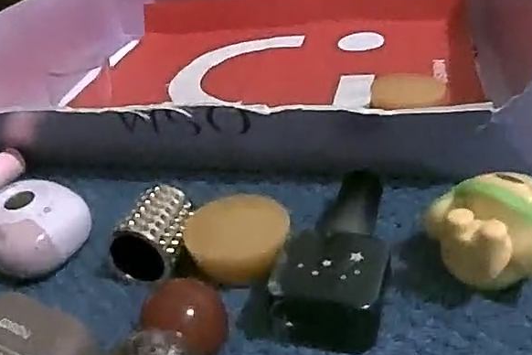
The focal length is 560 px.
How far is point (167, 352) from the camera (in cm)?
13.7
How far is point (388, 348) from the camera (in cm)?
16.2
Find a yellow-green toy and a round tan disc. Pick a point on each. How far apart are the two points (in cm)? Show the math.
Yellow-green toy: at (500, 225), depth ≈ 15.9 cm
Round tan disc: at (388, 90), depth ≈ 27.0 cm
Difference in the image plane ≈ 6.4 cm
Depth difference = 27.0 − 15.9 = 11.1 cm
Straight-line distance = √(difference in the image plane² + depth difference²) = √(6.4² + 11.1²) = 12.8 cm
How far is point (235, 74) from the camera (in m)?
0.35
